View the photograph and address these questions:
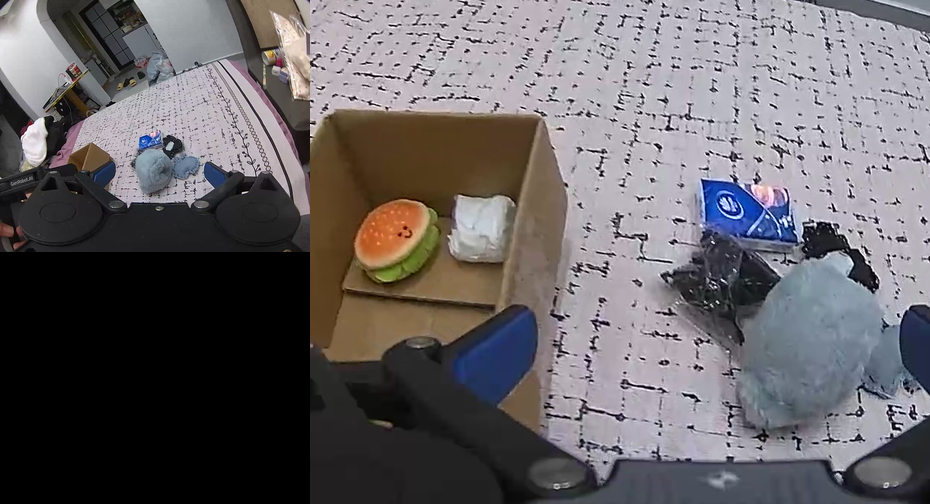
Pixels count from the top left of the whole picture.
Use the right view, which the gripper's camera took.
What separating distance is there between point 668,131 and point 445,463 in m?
0.428

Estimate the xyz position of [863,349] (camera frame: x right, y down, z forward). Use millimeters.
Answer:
(127, 56, 274)

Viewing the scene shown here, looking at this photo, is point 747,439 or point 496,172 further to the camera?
point 496,172

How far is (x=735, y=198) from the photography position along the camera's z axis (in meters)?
0.399

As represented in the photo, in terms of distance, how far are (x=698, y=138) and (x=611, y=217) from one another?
11.6 cm

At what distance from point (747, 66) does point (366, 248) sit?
1.318 ft

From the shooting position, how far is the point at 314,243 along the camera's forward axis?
31.4cm

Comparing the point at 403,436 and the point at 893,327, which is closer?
the point at 403,436

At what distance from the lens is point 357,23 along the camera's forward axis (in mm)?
555

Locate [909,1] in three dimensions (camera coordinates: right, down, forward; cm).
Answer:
(86.1, -75.1, 139.2)

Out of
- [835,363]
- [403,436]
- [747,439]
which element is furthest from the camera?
[747,439]

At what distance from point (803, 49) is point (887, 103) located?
4.45 inches

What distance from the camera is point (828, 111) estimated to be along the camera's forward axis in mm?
500

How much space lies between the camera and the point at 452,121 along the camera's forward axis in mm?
316

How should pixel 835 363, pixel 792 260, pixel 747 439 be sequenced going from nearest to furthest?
1. pixel 835 363
2. pixel 747 439
3. pixel 792 260

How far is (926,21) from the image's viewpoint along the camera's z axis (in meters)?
1.400

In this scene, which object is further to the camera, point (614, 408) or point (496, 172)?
point (496, 172)

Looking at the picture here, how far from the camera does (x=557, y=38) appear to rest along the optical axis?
549 mm

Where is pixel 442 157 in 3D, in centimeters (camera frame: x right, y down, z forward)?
(-11.4, -5.6, 33.7)

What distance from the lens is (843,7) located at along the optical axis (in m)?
1.389

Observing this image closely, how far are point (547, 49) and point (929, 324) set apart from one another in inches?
19.53

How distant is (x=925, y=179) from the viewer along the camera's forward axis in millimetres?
451

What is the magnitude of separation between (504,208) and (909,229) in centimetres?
32.2
